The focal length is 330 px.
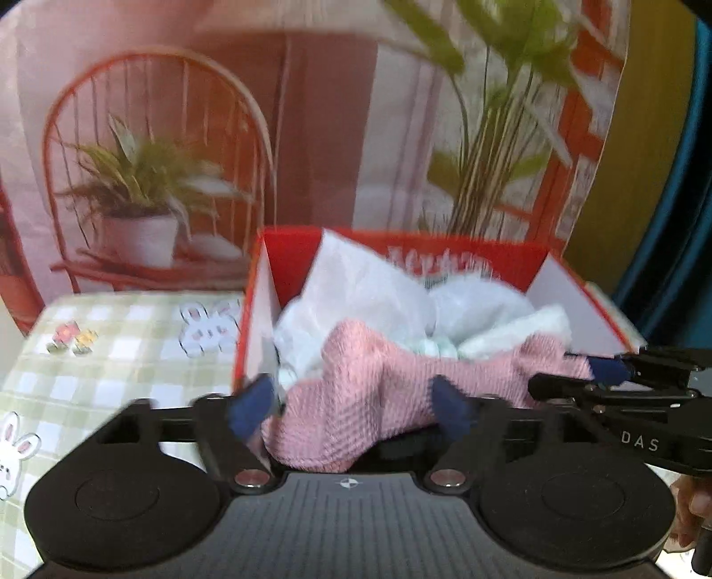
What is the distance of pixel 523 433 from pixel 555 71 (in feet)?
1.52

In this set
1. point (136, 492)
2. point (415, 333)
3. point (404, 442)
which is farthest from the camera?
point (415, 333)

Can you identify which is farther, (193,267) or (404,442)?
(193,267)

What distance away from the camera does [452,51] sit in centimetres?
29.8

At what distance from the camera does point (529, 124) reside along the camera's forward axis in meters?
0.35

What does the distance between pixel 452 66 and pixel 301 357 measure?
0.36 metres

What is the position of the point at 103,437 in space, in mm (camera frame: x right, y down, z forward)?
(-69, 38, 66)

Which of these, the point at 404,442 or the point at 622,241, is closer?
the point at 404,442

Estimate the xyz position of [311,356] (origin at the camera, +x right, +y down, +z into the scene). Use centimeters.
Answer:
(-2.7, 3.9, 22.1)

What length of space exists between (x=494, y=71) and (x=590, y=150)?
0.21 metres

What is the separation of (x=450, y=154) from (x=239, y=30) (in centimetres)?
30.6

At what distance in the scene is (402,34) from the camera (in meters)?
0.28

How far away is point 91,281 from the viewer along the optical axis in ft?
1.51

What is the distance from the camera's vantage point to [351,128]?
1.186ft

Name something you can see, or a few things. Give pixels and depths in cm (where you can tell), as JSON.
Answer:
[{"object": "green checked cloth", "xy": [125, 365], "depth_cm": 27.9}, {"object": "pink knitted cloth", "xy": [356, 401]}]

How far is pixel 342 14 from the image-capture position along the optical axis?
0.27 m

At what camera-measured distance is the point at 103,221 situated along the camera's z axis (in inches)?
15.55

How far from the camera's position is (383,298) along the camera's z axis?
0.778ft
